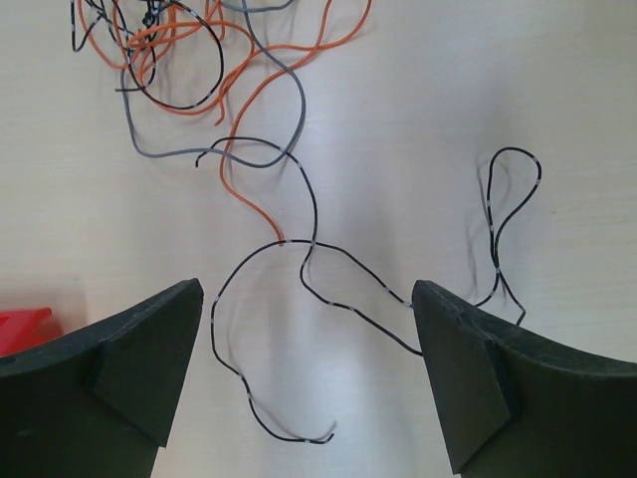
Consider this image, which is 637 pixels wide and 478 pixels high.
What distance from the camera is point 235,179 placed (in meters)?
0.226

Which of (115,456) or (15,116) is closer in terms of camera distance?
(115,456)

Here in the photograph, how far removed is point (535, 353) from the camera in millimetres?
77

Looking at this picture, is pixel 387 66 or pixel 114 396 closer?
pixel 114 396

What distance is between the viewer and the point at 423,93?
211mm

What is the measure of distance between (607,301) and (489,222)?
0.071m

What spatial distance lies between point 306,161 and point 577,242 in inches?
5.90

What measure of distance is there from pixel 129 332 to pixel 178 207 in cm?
14.7

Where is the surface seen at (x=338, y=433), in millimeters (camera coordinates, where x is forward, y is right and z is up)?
(217, 10, -106)

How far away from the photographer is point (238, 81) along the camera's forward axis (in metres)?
0.226

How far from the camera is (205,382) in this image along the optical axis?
0.228 meters

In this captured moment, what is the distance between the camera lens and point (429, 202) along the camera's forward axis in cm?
21.1

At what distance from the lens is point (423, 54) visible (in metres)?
0.211

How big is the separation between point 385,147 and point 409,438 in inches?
6.30

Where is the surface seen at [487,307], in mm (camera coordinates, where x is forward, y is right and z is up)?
(206, 88, -33)

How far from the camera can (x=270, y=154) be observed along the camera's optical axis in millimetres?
223

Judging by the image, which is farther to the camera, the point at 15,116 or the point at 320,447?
the point at 15,116
